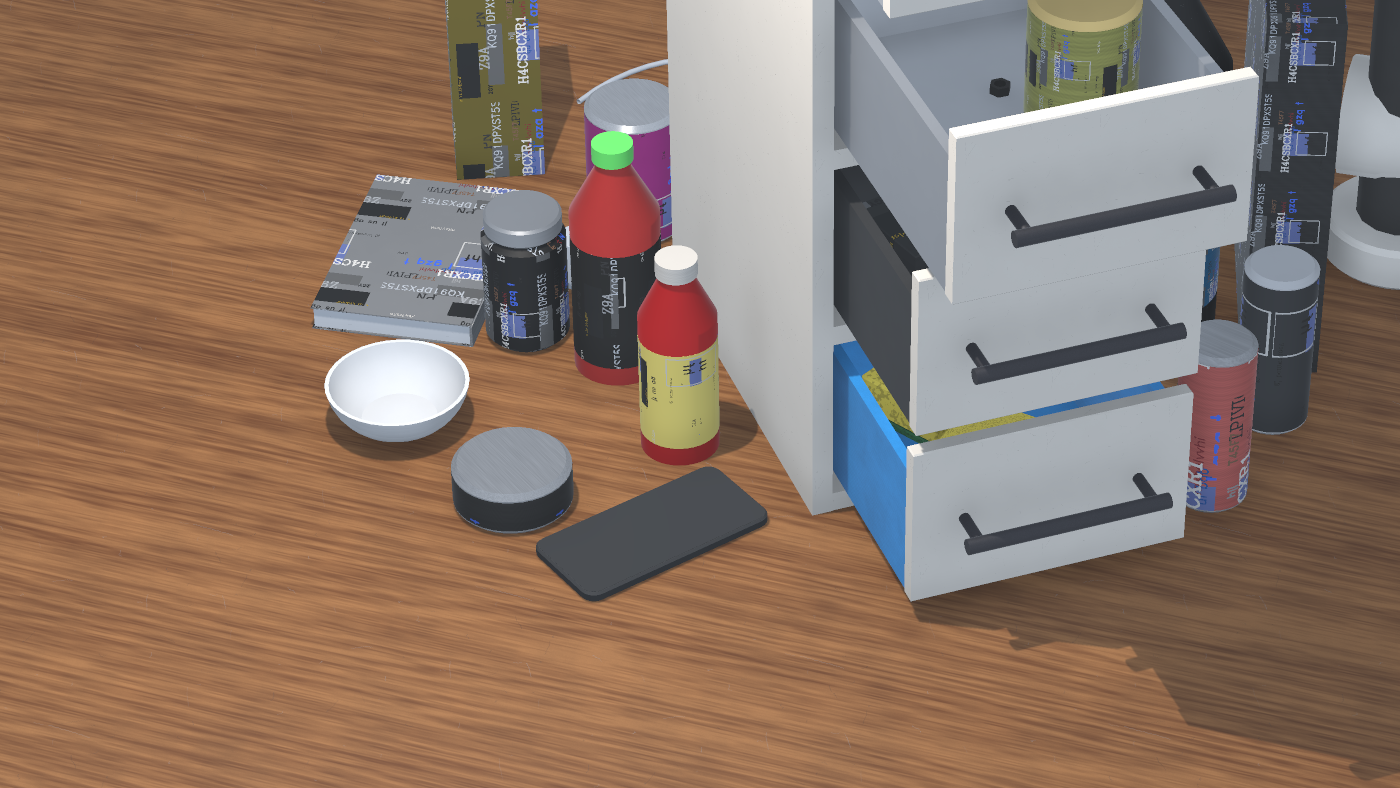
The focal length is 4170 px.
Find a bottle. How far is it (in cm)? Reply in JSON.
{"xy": [678, 363], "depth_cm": 291.4}
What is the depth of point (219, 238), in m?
3.205
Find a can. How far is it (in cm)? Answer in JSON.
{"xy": [1281, 333], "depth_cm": 292.7}
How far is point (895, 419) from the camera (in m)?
2.959
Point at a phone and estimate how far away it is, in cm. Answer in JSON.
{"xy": [651, 533], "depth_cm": 289.4}
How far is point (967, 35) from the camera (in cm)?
285.0
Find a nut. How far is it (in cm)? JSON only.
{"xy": [999, 87], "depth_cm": 278.4}
